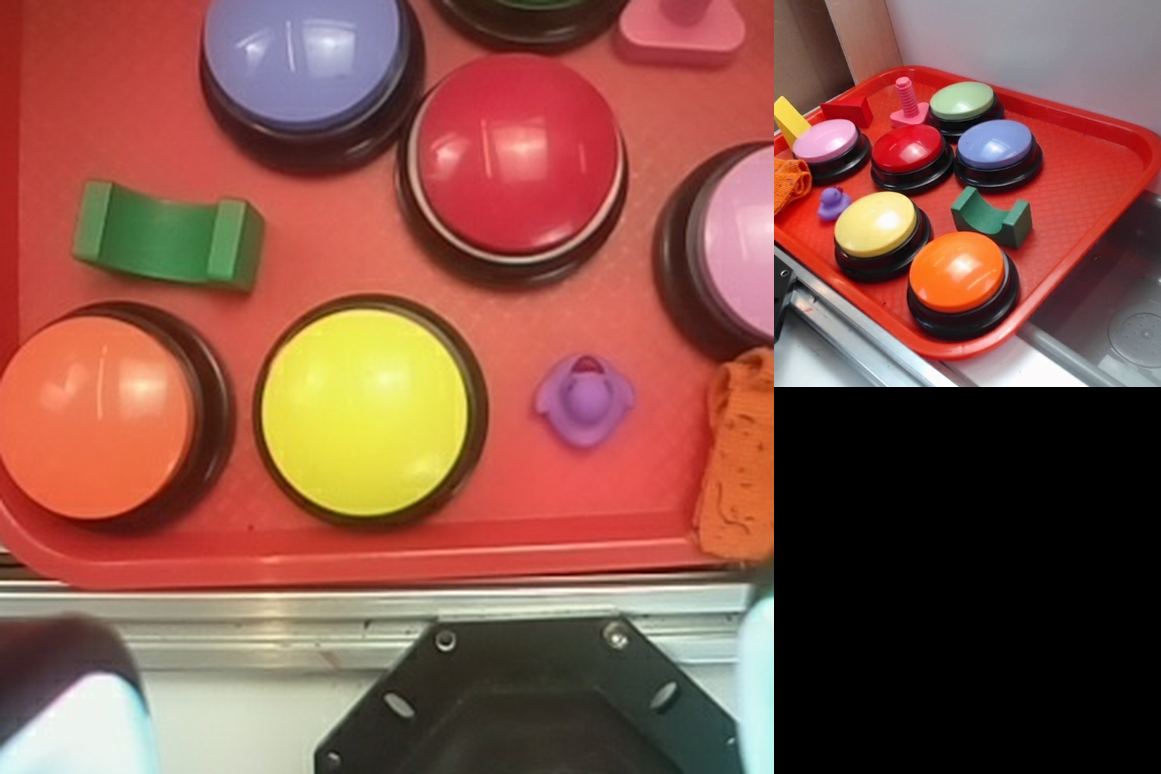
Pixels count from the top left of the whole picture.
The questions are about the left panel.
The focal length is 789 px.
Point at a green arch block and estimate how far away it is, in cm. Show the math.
Position in the image: (168, 234)
Edge pixels: (79, 225), (261, 249)
Apparent span = √((261 - 79)² + (249 - 225)²) = 184 px
Real span ≈ 6.3 cm
Depth = focal length × real span / apparent span = 789 × 6.3 / 184 = 27.0 cm
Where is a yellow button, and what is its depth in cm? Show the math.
Position in the image: (368, 403)
Edge pixels: (256, 412), (484, 412)
Apparent span = 484 - 256 = 228 px
Real span ≈ 7.9 cm
Depth = focal length × real span / apparent span = 789 × 7.9 / 228 = 27.3 cm
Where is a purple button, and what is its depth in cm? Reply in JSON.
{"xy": [304, 37], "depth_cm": 27.0}
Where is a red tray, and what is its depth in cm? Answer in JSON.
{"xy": [38, 86], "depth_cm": 30.3}
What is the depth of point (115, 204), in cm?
27.4
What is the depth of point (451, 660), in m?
0.27
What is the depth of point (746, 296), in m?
0.27
